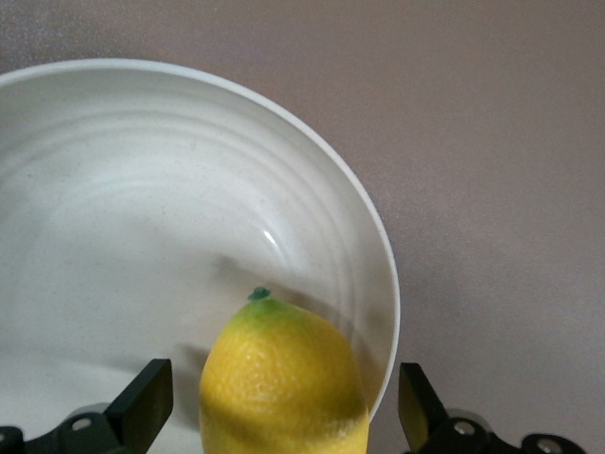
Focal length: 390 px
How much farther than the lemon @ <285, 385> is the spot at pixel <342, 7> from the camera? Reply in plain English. 0.039 m farther.
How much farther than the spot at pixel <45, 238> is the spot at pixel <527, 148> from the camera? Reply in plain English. 0.043 m farther.
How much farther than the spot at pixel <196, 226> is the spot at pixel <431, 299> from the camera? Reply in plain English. 0.036 m farther.
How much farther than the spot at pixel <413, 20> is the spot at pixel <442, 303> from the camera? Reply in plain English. 0.027 m farther.
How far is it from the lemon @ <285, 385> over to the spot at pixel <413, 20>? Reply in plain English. It comes to 0.154 m.
